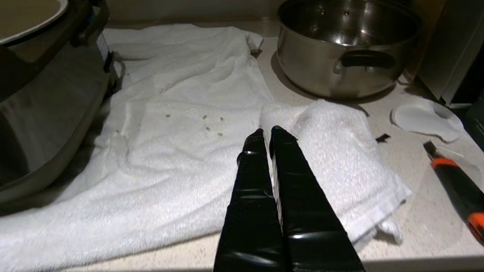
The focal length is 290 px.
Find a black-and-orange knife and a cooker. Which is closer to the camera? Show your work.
Black-and-orange knife: at (475, 200), depth ≈ 35.3 cm
Cooker: at (16, 109), depth ≈ 28.7 cm
Depths: 28.7 < 35.3
Closer: cooker
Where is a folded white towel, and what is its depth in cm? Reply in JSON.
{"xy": [338, 140], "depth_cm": 34.3}
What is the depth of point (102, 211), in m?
0.350
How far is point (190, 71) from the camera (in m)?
0.564
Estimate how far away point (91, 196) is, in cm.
36.2
